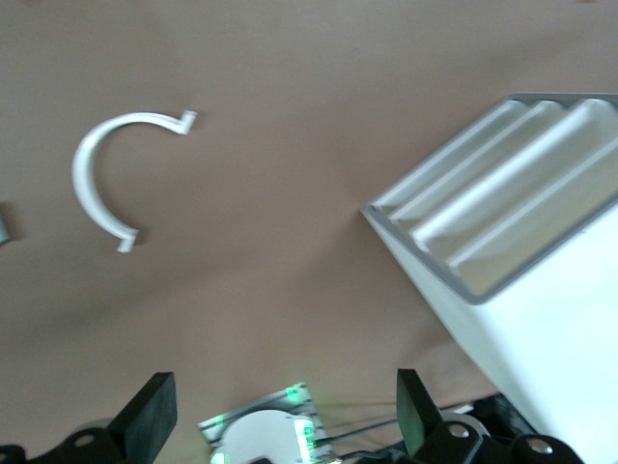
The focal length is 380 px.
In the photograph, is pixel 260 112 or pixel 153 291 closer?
pixel 260 112

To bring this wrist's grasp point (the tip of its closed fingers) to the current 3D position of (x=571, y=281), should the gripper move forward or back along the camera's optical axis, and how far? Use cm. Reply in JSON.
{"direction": "forward", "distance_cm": 13.7}

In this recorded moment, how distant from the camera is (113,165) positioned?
0.455 meters

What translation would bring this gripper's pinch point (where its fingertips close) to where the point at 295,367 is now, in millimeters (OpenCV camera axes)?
(-17, 163, 476)

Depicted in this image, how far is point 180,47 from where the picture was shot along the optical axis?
425mm

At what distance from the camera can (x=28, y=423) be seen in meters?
0.559

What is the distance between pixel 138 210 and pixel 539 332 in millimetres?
463

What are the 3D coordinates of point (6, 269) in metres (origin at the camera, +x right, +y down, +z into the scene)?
(-0.388, 0.042, 0.471)

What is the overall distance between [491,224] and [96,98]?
0.469m

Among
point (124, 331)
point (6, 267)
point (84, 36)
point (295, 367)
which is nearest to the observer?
point (84, 36)

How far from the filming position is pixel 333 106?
49.2cm

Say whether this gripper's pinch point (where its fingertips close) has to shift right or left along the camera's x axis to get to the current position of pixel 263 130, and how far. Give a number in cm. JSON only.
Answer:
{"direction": "left", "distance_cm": 5.3}

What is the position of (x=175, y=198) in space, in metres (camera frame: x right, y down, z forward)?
(-0.179, -0.049, 0.487)

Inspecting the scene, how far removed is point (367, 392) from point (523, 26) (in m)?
0.642

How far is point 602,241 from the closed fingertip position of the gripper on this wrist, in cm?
28.1

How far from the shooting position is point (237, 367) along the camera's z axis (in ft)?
2.004

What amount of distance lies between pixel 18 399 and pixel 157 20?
0.555 metres

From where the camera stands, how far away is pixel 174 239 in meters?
0.507

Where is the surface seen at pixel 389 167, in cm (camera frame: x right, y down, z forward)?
(11.2, -9.9, 54.3)

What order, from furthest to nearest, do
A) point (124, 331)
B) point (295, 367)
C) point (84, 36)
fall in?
point (295, 367) → point (124, 331) → point (84, 36)

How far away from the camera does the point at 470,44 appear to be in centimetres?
50.3

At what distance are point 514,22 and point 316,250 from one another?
41.7 centimetres

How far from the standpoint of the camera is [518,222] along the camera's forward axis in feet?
1.136

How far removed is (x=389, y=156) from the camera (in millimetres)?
536

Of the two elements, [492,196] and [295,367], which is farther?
[295,367]

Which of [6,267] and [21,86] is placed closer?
[21,86]

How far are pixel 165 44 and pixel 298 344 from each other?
468 millimetres
